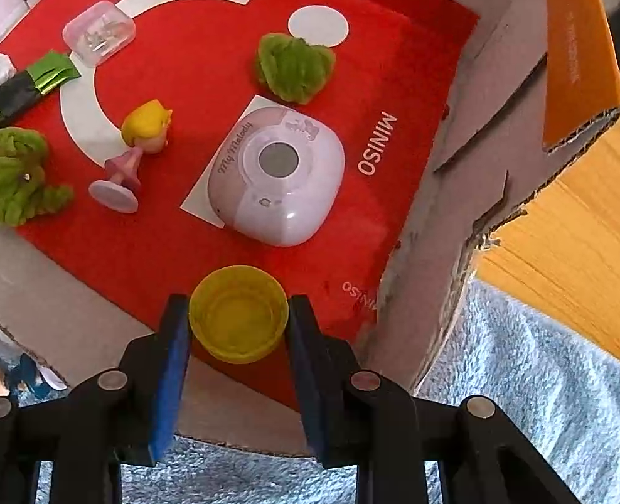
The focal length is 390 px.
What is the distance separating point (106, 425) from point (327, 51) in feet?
0.55

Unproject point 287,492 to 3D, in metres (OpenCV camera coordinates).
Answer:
(-0.004, 0.095, 0.131)

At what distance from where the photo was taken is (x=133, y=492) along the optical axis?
0.410 feet

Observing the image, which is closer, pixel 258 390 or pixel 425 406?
pixel 425 406

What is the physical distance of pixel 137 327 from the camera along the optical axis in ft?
0.43

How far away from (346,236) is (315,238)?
0.040ft

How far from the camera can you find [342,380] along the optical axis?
8.4 centimetres

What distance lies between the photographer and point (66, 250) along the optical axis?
138 millimetres

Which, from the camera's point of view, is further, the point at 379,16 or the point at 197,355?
the point at 379,16

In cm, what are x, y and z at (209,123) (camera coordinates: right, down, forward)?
(-4.3, -5.7, 15.9)

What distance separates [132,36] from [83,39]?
3.0cm

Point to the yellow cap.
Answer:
(238,321)

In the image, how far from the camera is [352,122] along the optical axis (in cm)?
16.6

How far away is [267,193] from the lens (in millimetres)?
133

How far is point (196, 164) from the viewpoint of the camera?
154mm

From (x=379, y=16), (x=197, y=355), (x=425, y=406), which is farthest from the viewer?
(x=379, y=16)

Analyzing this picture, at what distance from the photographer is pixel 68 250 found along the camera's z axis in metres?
0.14

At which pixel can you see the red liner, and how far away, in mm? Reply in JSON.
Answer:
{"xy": [176, 235], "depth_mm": 146}

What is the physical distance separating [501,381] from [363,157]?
114mm
